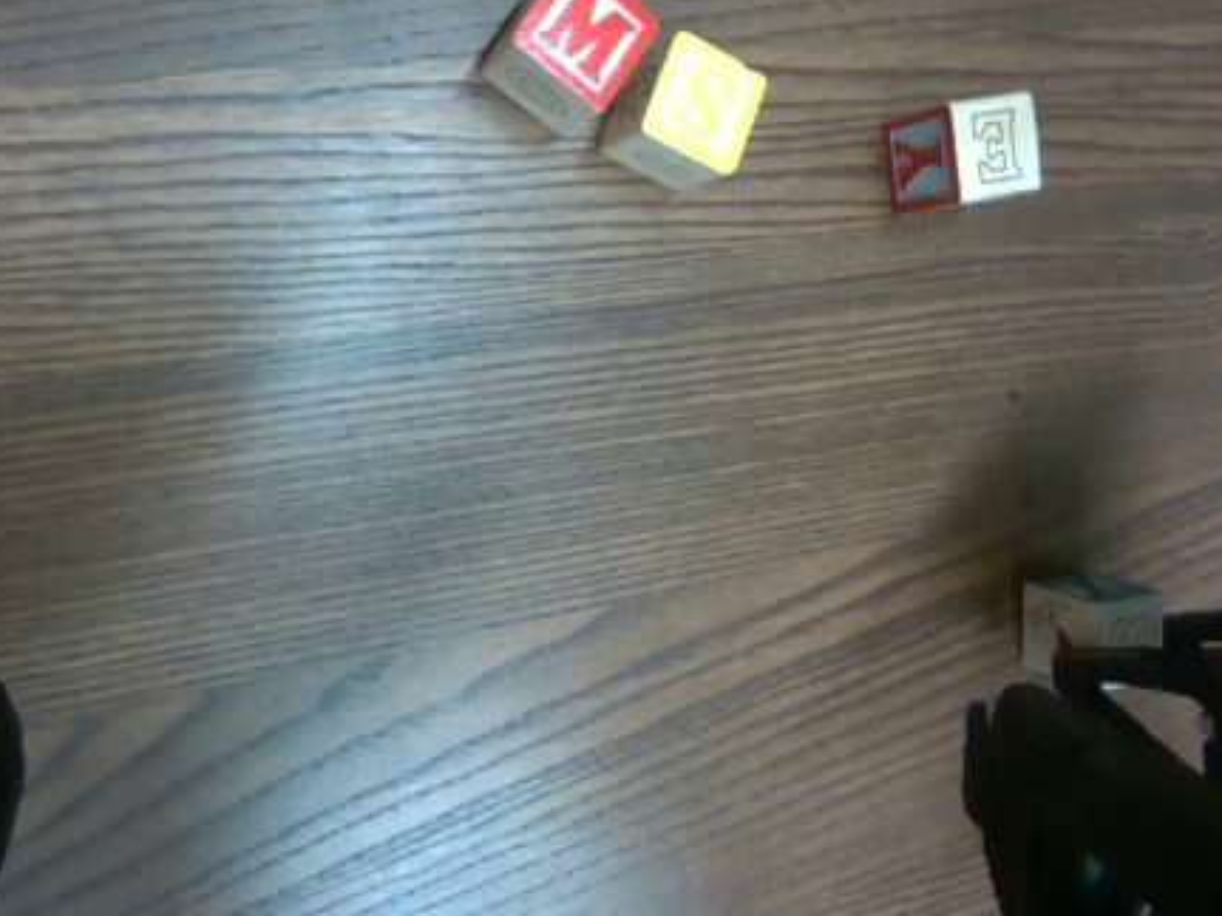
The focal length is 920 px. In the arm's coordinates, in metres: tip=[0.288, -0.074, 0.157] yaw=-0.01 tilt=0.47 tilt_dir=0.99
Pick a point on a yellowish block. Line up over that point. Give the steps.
Yellowish block: pixel (687, 109)
Spot straight below the gripper: (321, 491)
Offset right in the picture: about 0.092 m
Offset up in the picture: about 0.105 m
Picture right, in the arm's axes = (cos(yaw), sin(yaw)) = (cos(-0.01), sin(-0.01)) = (1.000, -0.010)
Picture up, in the arm's axes = (-sin(yaw), cos(yaw)) = (0.010, 1.000)
Move = offset right * picture right + offset up * picture up = 0.092 * (1.000, -0.010) + 0.105 * (0.010, 1.000) = (0.093, 0.104) m
Goal = tip + move = (0.288, -0.074) + (0.093, 0.104) = (0.381, 0.030) m
Length of the move = sqrt(0.093^2 + 0.104^2) = 0.140 m
Already lined up (within 0.02 m)? 0.140 >= 0.02, so no
